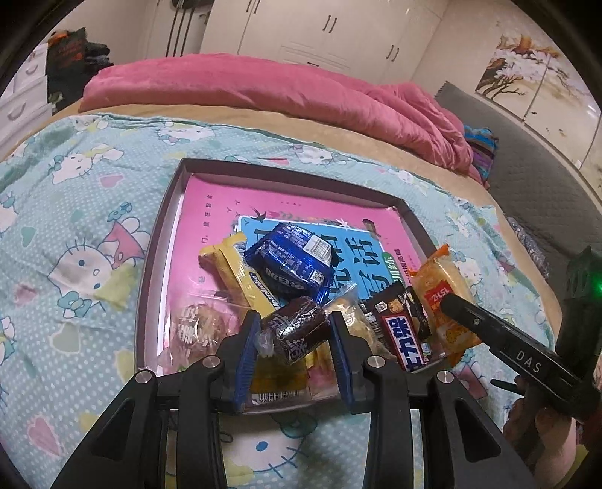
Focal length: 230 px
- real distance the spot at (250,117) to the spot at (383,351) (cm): 45
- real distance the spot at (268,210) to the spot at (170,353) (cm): 17
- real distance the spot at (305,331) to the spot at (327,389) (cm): 5
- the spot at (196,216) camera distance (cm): 20
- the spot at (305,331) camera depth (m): 0.11
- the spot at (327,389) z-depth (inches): 5
